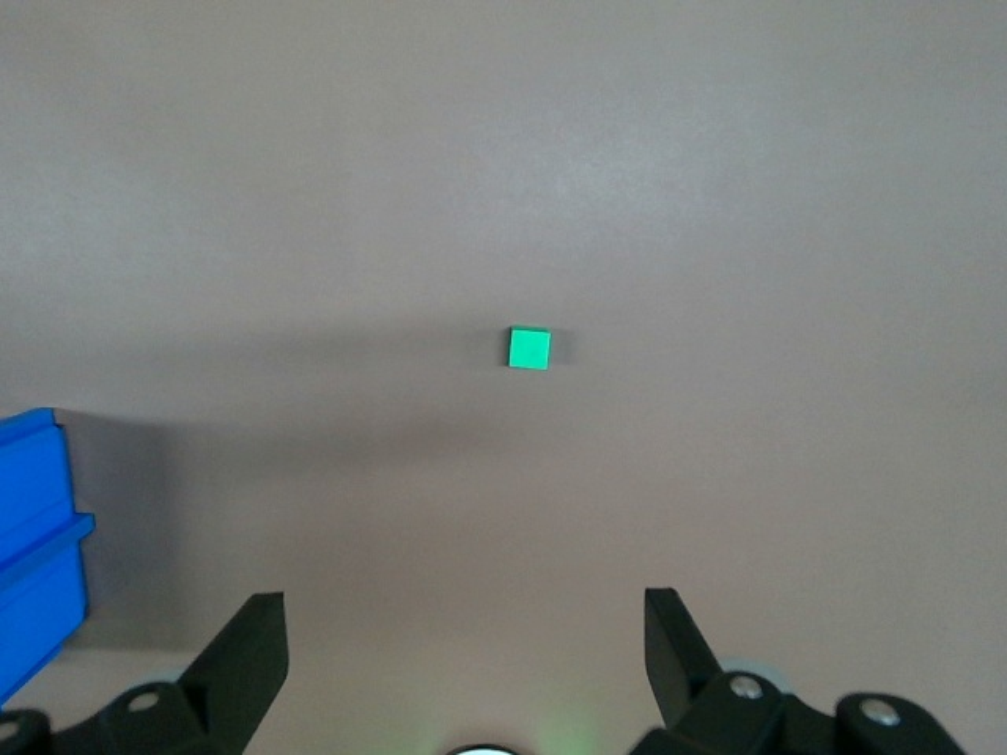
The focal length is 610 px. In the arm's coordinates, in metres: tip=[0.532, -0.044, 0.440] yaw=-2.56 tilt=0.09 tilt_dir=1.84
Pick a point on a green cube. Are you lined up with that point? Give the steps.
Green cube: pixel (529, 342)
Where the gripper would land: (504, 348)
Offset right in the image ≈ 0.024 m
Offset up in the image ≈ 0.011 m
Image right, in the arm's axes = (cos(yaw), sin(yaw)) = (cos(-2.56), sin(-2.56)) = (-0.836, -0.549)
Image up, in the arm's axes = (-sin(yaw), cos(yaw)) = (0.549, -0.836)
Move = offset right * image right + offset up * image up = 0.024 * (-0.836, -0.549) + 0.011 * (0.549, -0.836) = (-0.014, -0.022) m
Goal = tip + move = (0.532, -0.044) + (-0.014, -0.022) = (0.518, -0.066) m
Length of the move = sqrt((-0.014)^2 + (-0.022)^2) = 0.026 m
Lined up (within 0.02 m)? 0.026 >= 0.02, so no
